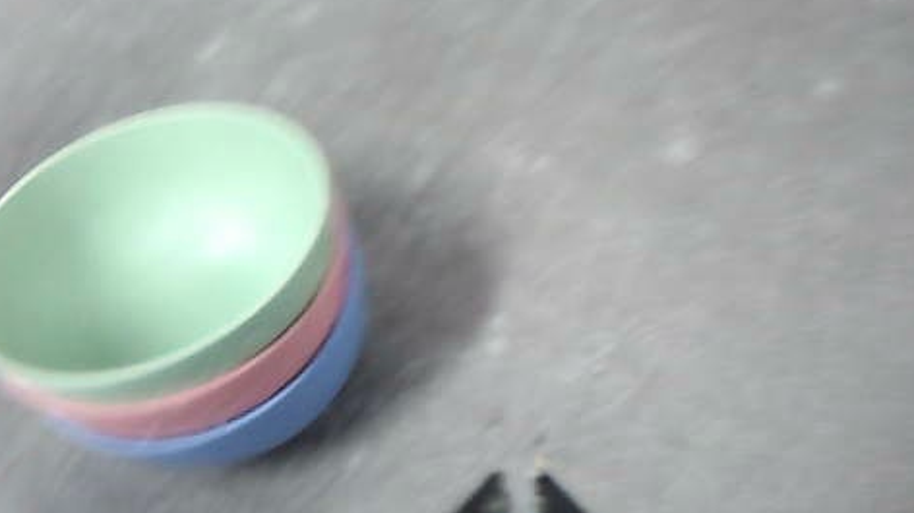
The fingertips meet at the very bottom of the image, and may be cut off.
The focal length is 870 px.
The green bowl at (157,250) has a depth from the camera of 419 mm.
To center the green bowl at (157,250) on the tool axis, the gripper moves 172 mm to the left and 46 mm down.
